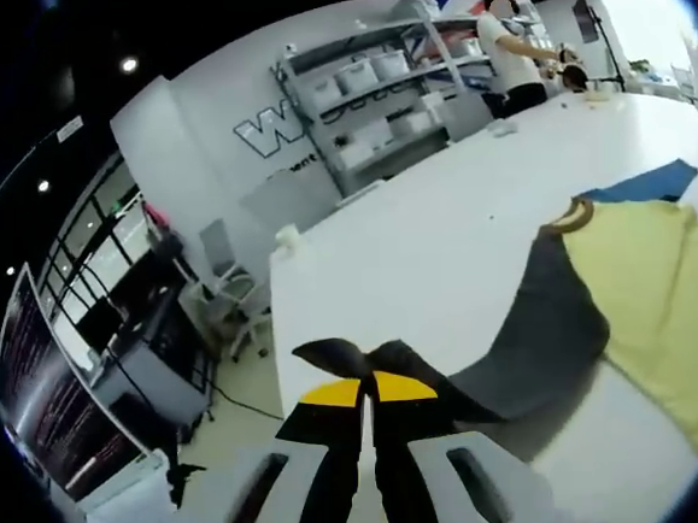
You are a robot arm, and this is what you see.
- I'd like the distance from the camera to the dark grey sleeve seen at (541, 338). Tell me briefly.
- It's roughly 213 millimetres from the lens.
- How far apart, point to point, are the white table seen at (421, 241) and the brown collar seen at (568, 217)? Tell me briefly.
- approx 294 millimetres
- Which has the larger depth value, the surface at (215, 252) or the white table seen at (421, 241)? Tell me briefly.
- The more distant is the surface at (215, 252).
- At what distance from the camera does the surface at (341, 186) appear? Tell me briefly.
- I'd estimate 2529 millimetres.
